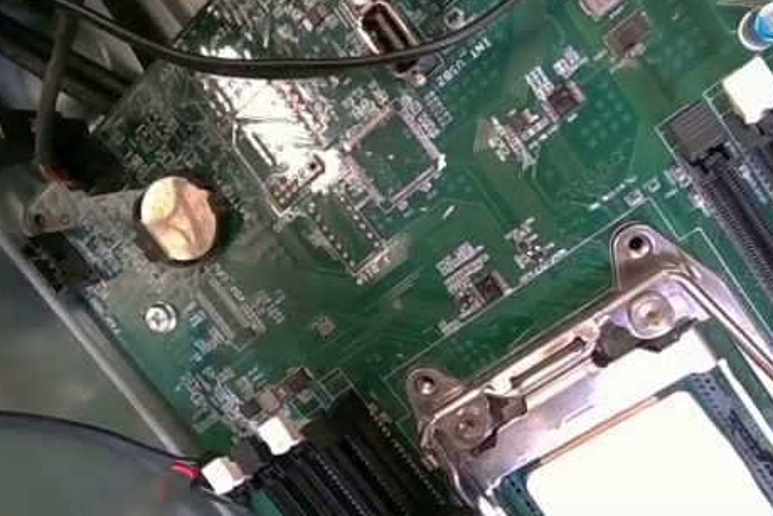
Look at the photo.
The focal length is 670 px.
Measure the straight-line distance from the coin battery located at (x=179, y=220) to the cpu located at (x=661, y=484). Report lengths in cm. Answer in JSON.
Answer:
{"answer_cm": 12.5}
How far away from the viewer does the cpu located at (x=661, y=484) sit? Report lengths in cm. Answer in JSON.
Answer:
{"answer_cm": 14.5}
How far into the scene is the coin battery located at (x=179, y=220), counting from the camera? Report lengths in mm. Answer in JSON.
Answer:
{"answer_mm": 156}
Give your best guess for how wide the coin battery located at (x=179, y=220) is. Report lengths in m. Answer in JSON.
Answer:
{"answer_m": 0.022}
